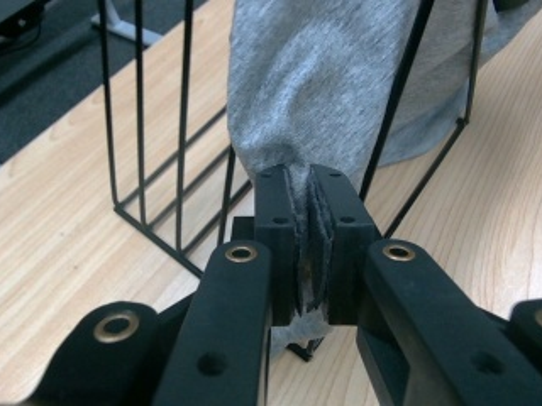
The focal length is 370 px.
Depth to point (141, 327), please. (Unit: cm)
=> 6.0
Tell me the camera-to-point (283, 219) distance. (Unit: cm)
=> 8.8
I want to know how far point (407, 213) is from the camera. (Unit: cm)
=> 22.4
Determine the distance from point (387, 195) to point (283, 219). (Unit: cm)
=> 16.2
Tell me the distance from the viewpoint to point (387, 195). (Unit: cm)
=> 23.3
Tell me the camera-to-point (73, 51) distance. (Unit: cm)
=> 154.9
